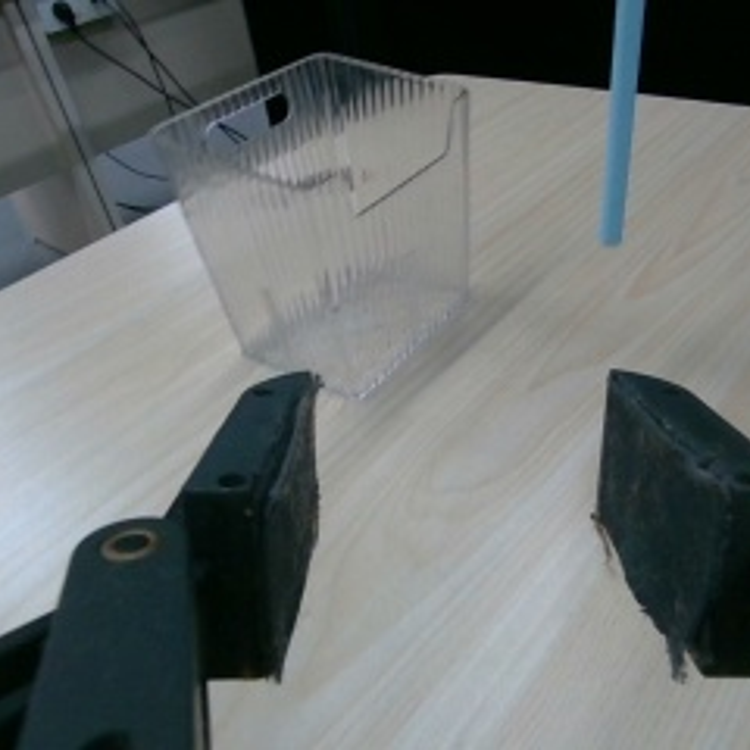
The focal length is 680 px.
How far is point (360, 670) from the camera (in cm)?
21.1
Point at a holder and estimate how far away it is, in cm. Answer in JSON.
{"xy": [329, 214], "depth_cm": 24.7}
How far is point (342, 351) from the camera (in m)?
0.28
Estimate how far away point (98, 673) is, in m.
0.05
